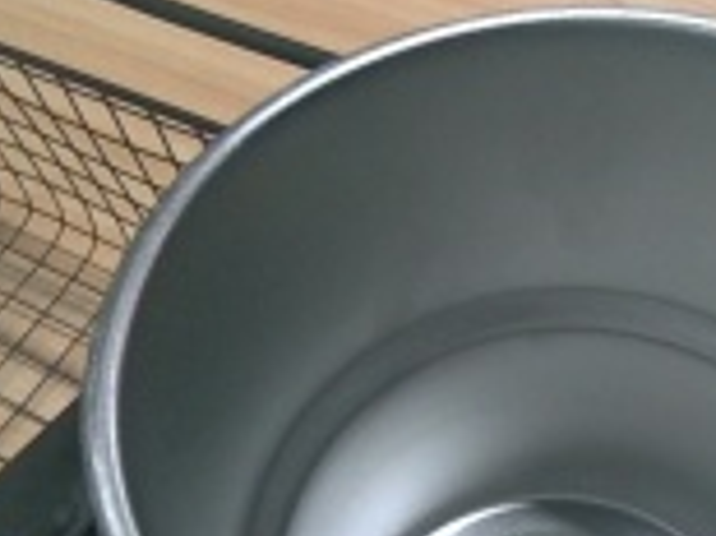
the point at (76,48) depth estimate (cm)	37.8
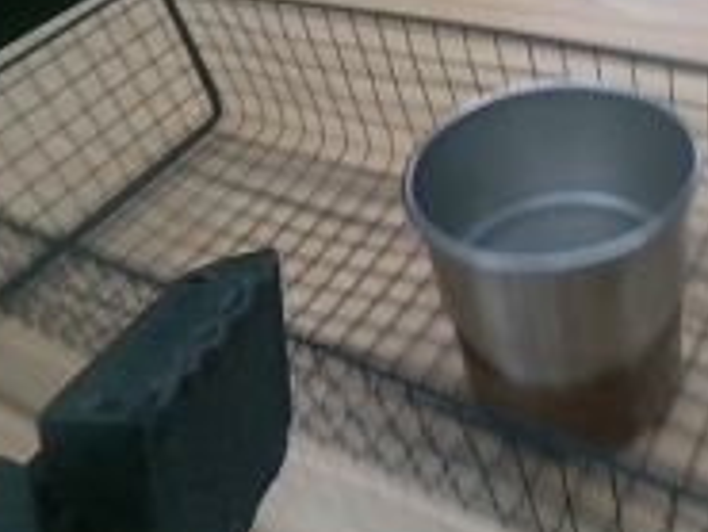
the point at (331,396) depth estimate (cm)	29.0
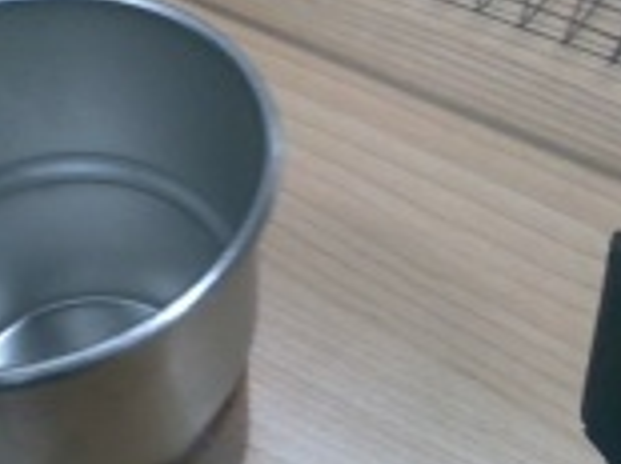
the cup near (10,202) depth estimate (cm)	17.1
